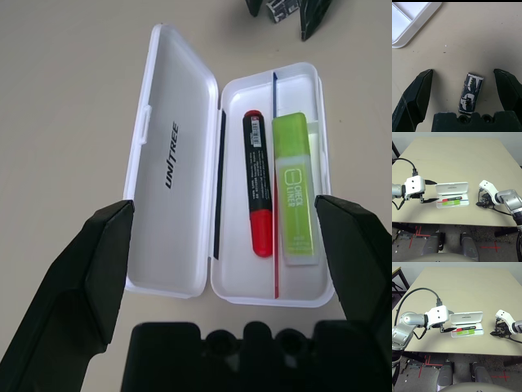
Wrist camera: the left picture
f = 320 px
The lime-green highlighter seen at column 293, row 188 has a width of 24 millimetres.
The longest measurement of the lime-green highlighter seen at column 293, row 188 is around 111 millimetres.
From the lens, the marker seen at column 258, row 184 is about 248 millimetres away.
